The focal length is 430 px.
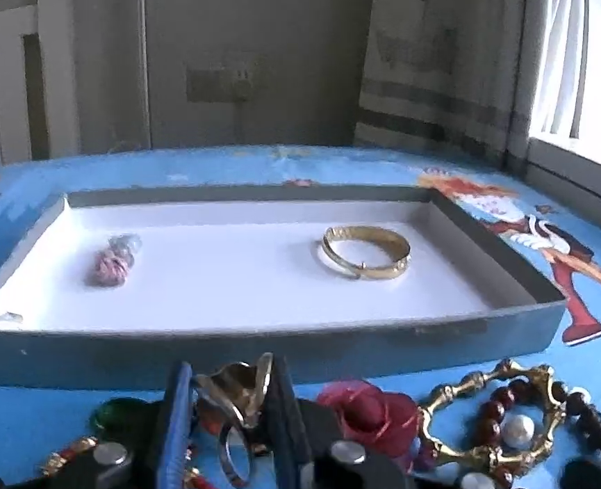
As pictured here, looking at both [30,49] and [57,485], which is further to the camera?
[30,49]

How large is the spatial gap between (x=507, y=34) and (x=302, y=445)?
65.4 centimetres

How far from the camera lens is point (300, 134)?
3.471 feet

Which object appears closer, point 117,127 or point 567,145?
point 567,145

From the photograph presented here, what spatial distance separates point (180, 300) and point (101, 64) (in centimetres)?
85.7

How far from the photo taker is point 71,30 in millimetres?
779

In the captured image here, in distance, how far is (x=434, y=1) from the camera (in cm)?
68.9

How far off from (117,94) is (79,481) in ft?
3.25

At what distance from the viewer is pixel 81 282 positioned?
23.0cm

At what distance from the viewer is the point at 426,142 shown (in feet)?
2.53

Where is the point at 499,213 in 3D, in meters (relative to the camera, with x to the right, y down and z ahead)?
(0.209, -0.033, 0.415)

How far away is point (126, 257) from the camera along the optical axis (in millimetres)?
239

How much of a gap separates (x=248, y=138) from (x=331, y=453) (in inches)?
39.75

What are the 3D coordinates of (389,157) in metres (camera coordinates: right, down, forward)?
(0.125, -0.120, 0.581)

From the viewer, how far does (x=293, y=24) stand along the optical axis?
938 millimetres

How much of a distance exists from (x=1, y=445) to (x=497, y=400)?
8.12 inches

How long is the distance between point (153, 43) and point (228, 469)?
0.97 metres

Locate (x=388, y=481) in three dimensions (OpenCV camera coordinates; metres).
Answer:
(0.017, 0.040, 0.065)

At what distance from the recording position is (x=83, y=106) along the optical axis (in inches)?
34.21

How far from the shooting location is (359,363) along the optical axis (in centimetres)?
17.8

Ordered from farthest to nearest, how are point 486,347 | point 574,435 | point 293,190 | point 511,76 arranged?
point 511,76, point 293,190, point 486,347, point 574,435

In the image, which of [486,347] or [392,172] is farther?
[392,172]

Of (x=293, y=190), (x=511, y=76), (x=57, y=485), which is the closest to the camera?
(x=57, y=485)
